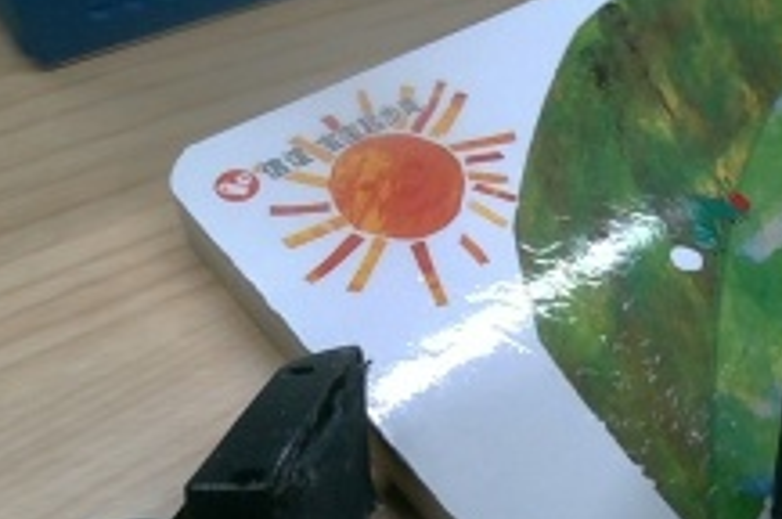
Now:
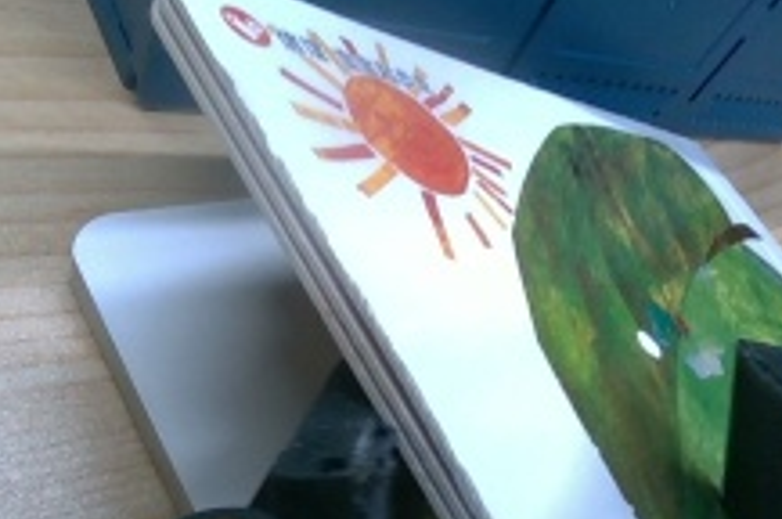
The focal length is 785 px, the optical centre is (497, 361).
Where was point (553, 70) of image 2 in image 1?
out of view
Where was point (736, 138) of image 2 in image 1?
out of view
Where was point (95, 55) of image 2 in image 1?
out of view
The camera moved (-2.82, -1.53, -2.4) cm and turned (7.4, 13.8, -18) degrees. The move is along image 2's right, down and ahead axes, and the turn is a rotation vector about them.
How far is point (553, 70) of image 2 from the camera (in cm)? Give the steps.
Same point in image 1: out of view, so can't triangulate
Depth ≈ 20.4 cm
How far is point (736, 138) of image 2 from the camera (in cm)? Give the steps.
Same point in image 1: out of view, so can't triangulate
Depth ≈ 29.1 cm
